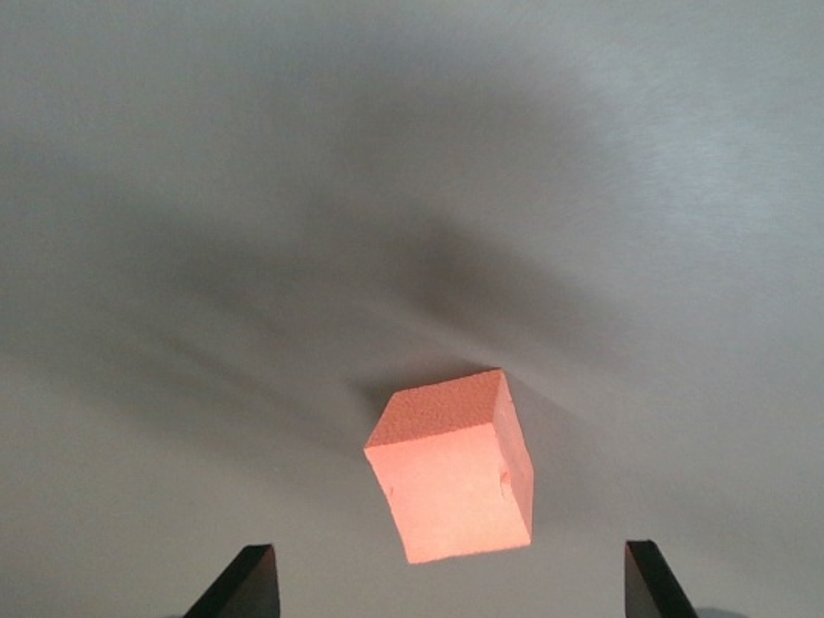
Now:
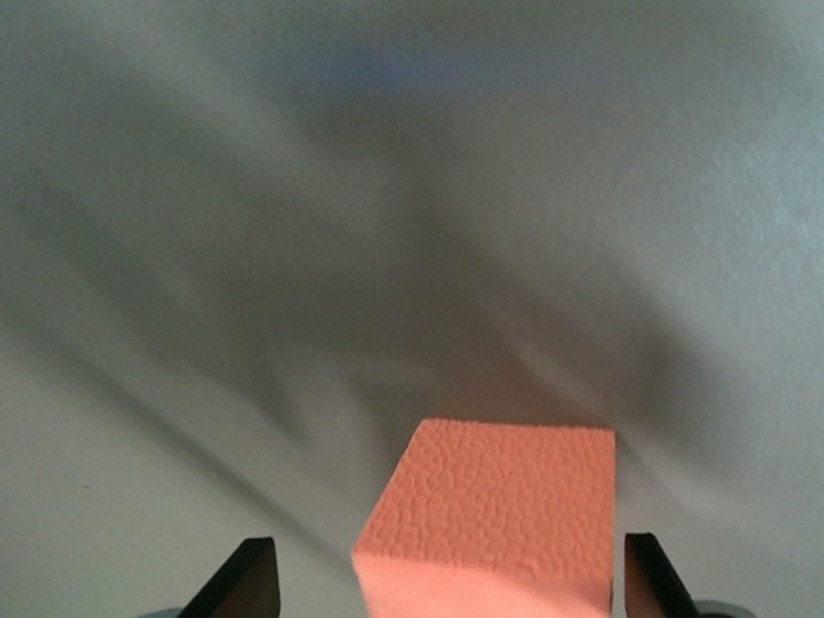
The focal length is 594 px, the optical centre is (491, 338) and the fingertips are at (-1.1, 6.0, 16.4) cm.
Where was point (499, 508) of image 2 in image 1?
[438, 414]
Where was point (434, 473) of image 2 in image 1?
[403, 411]
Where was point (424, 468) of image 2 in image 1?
[397, 411]
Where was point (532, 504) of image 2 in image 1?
[455, 408]
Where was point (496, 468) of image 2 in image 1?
[436, 401]
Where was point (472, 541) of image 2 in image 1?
[425, 429]
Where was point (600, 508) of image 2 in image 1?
[490, 400]
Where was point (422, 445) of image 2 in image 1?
[395, 403]
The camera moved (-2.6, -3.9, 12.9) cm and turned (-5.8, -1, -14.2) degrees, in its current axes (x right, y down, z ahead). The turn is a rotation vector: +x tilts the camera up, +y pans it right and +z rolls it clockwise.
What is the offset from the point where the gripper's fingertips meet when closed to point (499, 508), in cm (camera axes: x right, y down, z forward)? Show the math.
In image 1: (438, 414)
Lens distortion: small
Corrected for the turn = (438, 414) rotated by (5.8, 1, 14.2) degrees = (439, 340)
Shift in y = 340 - 508 = -168 px
Pixels from centre = 340 - 338 = 2 px
Depth = (focal length * move down - pixels from centre * move ahead) / shift = (594 * (-3.9) - 2 * 12.9) / (-168) = (-2316.6 - 25.8) / (-168) = -2342.4 / (-168) = 13.9 cm
Right of the camera = (x - centre x) * depth / focal length = (499 - 491) * 13.9 / 594 = 0.2 cm
Down from the camera = (y - centre y) * depth / focal length = (508 - 338) * 13.9 / 594 = 4.0 cm
Offset = (right, down, depth) - fingertips = (0.2, 4.0, 13.9) - (-1.1, 6.0, 16.4) = (1.3, -2.0, -2.5) cm
Between the fingers? no
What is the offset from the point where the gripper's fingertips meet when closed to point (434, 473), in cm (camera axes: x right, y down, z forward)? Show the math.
In image 1: (403, 411)
Lens distortion: small
Corrected for the turn = (403, 411) rotated by (5.8, 1, 14.2) degrees = (406, 329)
Shift in y = 329 - 473 = -144 px
Pixels from centre = 329 - 338 = -9 px
Depth = (focal length * move down - pixels from centre * move ahead) / shift = (594 * (-3.9) - (-9) * 12.9) / (-144) = (-2316.6 - (-116.1)) / (-144) = -2200.5 / (-144) = 15.3 cm
Right of the camera = (x - centre x) * depth / focal length = (434 - 491) * 15.3 / 594 = -1.5 cm
Down from the camera = (y - centre y) * depth / focal length = (473 - 338) * 15.3 / 594 = 3.5 cm
Offset = (right, down, depth) - fingertips = (-1.5, 3.5, 15.3) - (-1.1, 6.0, 16.4) = (-0.4, -2.5, -1.1) cm
Between the fingers? no
